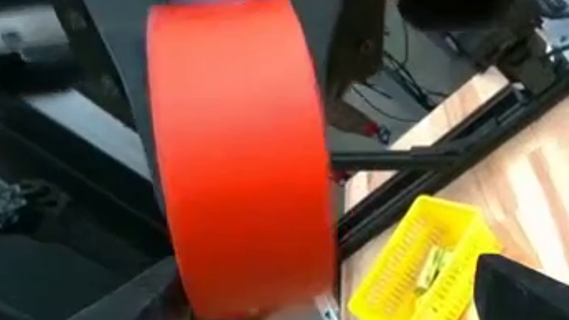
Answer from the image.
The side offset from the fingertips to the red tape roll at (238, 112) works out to 1.9 centimetres to the left.
